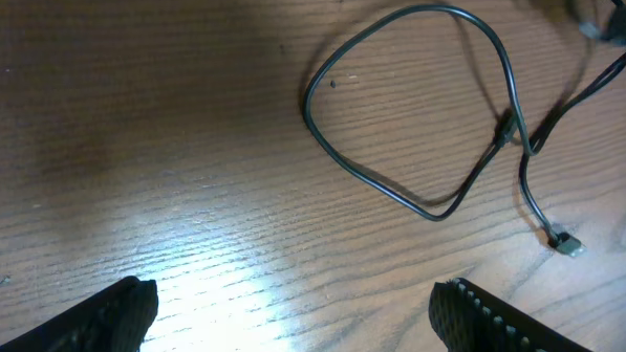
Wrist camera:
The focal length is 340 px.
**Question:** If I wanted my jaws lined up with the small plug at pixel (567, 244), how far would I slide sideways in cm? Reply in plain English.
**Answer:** Best guess: 19.9 centimeters right.

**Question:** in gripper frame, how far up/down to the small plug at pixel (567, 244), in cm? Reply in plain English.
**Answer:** The gripper should go 8.0 centimeters down.

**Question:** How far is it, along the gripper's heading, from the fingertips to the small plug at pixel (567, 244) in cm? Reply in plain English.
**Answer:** Close to 12.9 centimeters.

